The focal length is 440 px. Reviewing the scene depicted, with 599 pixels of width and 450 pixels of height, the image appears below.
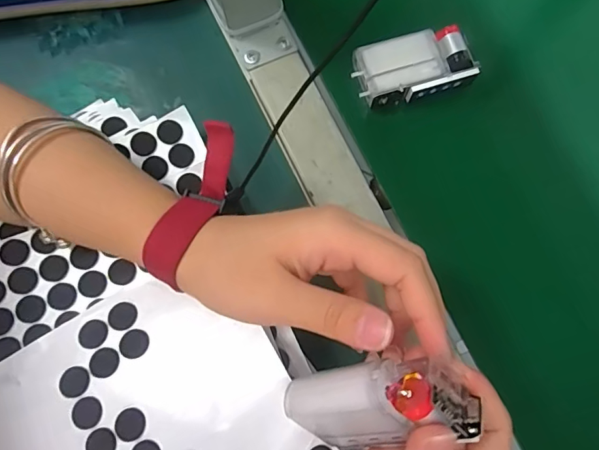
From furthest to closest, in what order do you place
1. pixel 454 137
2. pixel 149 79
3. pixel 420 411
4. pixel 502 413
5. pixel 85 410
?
1. pixel 454 137
2. pixel 149 79
3. pixel 85 410
4. pixel 502 413
5. pixel 420 411

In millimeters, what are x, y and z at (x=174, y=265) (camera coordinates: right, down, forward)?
(-55, 18, 204)

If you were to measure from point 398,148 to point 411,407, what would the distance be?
2.467 feet

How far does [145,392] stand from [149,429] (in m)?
0.02

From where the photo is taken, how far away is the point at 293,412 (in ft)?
0.68

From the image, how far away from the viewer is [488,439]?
0.19 metres

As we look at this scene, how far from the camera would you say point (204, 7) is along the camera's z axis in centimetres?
30.9

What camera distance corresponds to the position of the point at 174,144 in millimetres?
273

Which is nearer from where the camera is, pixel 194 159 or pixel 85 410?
pixel 85 410

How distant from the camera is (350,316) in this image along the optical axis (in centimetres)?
17.2

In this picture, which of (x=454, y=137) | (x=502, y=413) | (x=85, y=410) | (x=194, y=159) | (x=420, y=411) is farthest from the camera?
(x=454, y=137)

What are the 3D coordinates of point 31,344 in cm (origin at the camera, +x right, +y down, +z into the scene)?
(-14.2, 6.3, 25.1)

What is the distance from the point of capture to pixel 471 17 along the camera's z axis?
2.182ft

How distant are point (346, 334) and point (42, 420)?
0.556 ft

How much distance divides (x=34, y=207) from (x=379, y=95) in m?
0.20

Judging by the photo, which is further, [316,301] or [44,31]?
[44,31]

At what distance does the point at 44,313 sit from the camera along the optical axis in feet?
0.84

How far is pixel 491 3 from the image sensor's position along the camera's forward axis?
0.64 meters

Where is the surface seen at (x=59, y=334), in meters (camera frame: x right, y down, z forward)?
(-0.128, 0.058, 0.251)

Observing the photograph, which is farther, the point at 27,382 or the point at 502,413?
the point at 27,382

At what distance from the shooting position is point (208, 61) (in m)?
0.30

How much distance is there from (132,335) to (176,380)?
0.112 ft

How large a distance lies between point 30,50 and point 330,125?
0.21 meters
